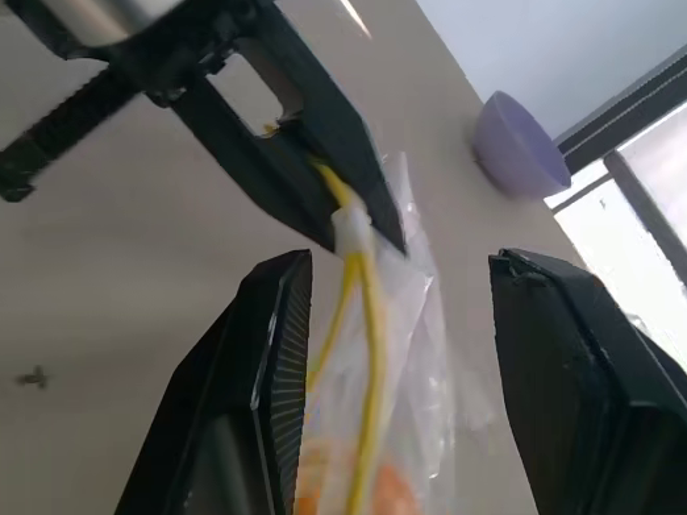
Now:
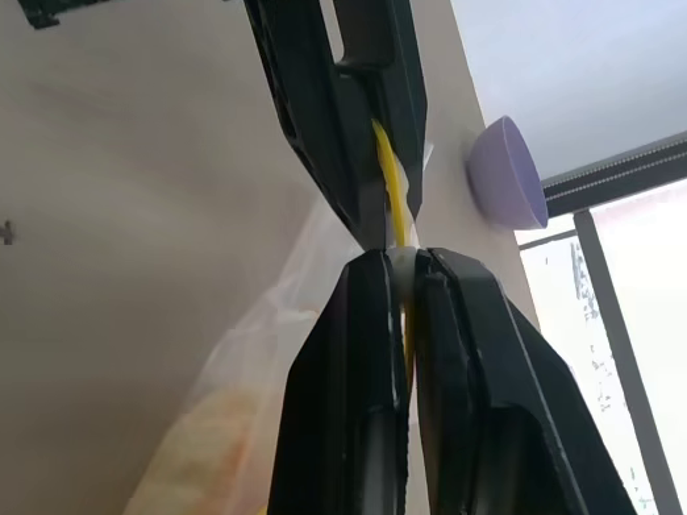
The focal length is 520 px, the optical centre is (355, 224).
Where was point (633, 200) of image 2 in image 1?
[658, 126]
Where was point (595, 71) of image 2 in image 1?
[577, 13]
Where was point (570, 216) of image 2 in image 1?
[600, 162]
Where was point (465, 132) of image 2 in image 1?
[464, 117]
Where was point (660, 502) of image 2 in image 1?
out of view
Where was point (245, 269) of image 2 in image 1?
hidden
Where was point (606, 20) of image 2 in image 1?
out of view
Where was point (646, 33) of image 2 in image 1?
out of view
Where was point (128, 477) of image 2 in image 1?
out of view
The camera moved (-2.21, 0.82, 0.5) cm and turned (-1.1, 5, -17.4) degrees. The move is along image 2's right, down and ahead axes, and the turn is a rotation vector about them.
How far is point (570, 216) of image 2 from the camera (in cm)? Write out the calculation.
Same point in image 1: (600, 162)
Lens distortion: small
Without the rotation = (600, 162) rotated by (1.1, -5, 17.4) degrees = (556, 221)
Shift in x = 556 - 570 = -14 px
Pixels from centre = 556 - 355 = 201 px
Depth = (focal length · move right - pixels from centre · move ahead) / shift = (520 · (-2.21) - 201 · 0.5) / (-14) = (-1149.2 - 100.5) / (-14) = -1249.7 / (-14) = 89.3 cm
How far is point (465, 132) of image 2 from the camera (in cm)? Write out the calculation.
Same point in image 1: (464, 117)
Lens distortion: small
Without the rotation = (464, 117) rotated by (1.1, -5, 17.4) degrees = (446, 139)
Shift in x = 446 - 465 = -19 px
Pixels from centre = 446 - 355 = 91 px
Depth = (focal length · move right - pixels from centre · move ahead) / shift = (520 · (-2.21) - 91 · 0.5) / (-19) = (-1149.2 - 45.5) / (-19) = -1194.7 / (-19) = 62.9 cm
